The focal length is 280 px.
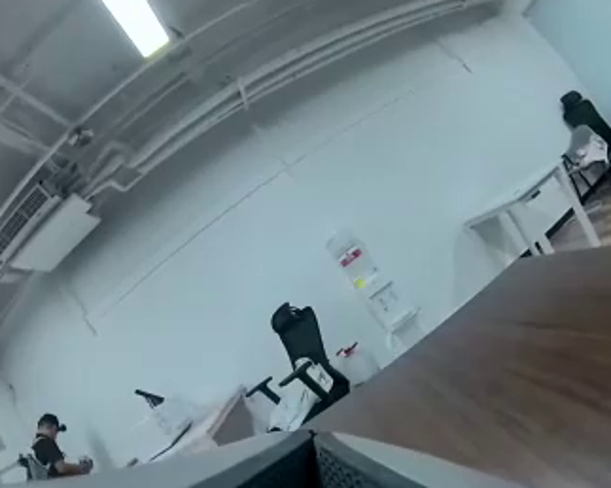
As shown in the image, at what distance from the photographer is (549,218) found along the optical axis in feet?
8.17

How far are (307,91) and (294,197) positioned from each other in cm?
112.9

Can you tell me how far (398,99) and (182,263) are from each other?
262.3cm

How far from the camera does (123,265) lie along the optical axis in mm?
2591

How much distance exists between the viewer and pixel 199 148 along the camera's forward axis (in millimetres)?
2743

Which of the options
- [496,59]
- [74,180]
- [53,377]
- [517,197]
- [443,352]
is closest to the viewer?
[443,352]

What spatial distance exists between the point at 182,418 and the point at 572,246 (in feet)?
11.60

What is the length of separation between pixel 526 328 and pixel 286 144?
2592 mm

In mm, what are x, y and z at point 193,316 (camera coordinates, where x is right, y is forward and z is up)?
(-1021, 2465, -637)

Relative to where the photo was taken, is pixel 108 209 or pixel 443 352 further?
pixel 108 209

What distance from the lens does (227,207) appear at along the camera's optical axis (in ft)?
8.62

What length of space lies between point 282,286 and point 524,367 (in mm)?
2211

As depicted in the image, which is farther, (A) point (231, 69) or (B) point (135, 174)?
(A) point (231, 69)

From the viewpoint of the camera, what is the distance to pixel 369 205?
2561 millimetres

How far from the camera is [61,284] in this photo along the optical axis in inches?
102.25

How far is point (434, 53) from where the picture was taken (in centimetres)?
284.7

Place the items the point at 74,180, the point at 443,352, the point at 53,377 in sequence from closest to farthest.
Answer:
1. the point at 443,352
2. the point at 74,180
3. the point at 53,377

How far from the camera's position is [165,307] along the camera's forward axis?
2.50 metres

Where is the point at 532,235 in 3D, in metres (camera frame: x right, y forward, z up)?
(2.190, 2.374, 0.162)

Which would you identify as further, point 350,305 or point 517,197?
point 350,305

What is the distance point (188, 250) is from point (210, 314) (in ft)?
2.07

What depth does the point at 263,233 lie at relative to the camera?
2.56 meters

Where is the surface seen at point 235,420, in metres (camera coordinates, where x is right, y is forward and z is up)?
(-0.615, 2.112, -1.478)
